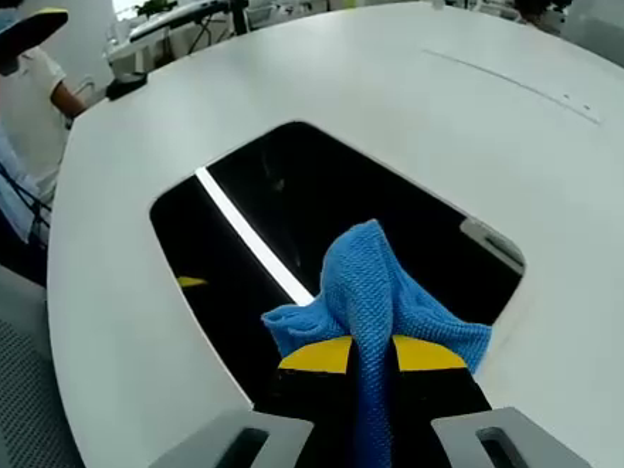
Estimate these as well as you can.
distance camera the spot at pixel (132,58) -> 1.747 m.
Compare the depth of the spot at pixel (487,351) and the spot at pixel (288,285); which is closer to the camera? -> The spot at pixel (487,351).
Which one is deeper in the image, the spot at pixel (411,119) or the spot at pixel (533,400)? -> The spot at pixel (411,119).
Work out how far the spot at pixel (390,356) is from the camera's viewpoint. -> 0.099 m.
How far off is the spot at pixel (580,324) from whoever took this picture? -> 0.111 m.
